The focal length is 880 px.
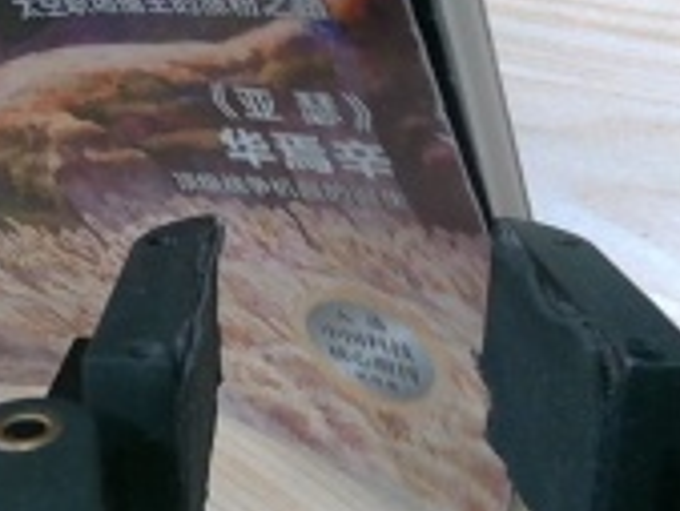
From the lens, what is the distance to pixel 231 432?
0.193 m

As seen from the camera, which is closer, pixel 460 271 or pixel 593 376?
pixel 593 376

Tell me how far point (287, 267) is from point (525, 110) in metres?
0.109

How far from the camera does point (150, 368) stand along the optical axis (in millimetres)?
71

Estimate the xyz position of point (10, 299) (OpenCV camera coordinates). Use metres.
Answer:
(-0.070, 0.009, 0.181)

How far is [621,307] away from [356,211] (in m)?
0.047

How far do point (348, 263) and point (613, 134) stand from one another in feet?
0.354

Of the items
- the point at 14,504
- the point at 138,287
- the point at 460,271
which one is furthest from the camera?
the point at 460,271

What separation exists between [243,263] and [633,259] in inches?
3.70

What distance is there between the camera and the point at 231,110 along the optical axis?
11.9cm

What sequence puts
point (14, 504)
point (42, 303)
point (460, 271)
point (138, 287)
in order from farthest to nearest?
1. point (42, 303)
2. point (460, 271)
3. point (138, 287)
4. point (14, 504)

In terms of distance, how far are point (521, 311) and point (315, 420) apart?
0.091m

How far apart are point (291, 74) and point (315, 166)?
0.016m

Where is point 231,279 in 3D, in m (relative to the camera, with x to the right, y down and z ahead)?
(-0.018, 0.004, 0.145)

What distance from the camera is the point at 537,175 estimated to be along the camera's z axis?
0.697 feet

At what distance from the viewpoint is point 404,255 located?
11.4cm

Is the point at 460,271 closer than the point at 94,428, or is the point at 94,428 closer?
the point at 94,428

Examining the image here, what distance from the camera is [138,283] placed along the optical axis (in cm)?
8.3

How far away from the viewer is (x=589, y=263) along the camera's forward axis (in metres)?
0.091

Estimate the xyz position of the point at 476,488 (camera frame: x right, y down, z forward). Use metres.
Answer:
(0.025, 0.043, 0.163)

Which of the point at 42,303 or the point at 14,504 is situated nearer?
the point at 14,504

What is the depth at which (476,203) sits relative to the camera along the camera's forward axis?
0.097 m

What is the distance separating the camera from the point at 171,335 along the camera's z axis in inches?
2.92
